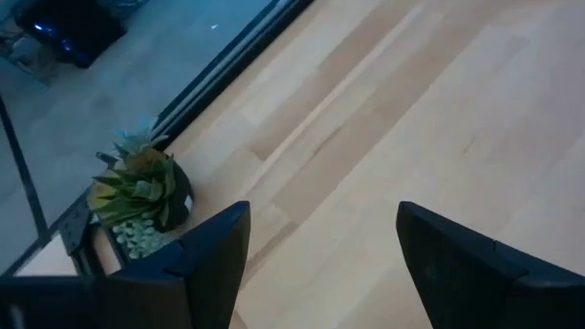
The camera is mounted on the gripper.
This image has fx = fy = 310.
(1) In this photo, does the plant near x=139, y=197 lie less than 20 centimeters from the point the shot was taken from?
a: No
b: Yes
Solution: a: No
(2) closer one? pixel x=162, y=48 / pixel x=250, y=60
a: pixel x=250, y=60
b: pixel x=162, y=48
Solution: a: pixel x=250, y=60
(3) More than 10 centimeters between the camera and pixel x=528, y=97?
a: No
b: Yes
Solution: b: Yes
